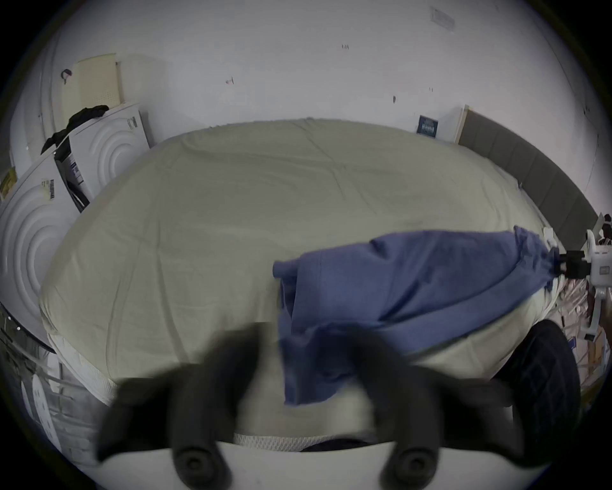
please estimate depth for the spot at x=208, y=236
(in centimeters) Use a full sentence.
The spot at x=208, y=236 is at a depth of 23.0 cm.
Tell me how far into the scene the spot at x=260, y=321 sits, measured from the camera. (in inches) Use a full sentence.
The spot at x=260, y=321 has a depth from the camera of 6.3 in.
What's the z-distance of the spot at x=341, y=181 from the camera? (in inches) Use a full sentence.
The spot at x=341, y=181 has a depth from the camera of 12.8 in.
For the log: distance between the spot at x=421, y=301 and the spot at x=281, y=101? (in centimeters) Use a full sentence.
The vector from the spot at x=421, y=301 to the spot at x=281, y=101 has a length of 113.2 cm.
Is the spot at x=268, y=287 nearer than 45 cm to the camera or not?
Yes
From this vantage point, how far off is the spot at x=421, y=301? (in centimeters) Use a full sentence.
The z-distance from the camera to the spot at x=421, y=301 is 15.9 cm.
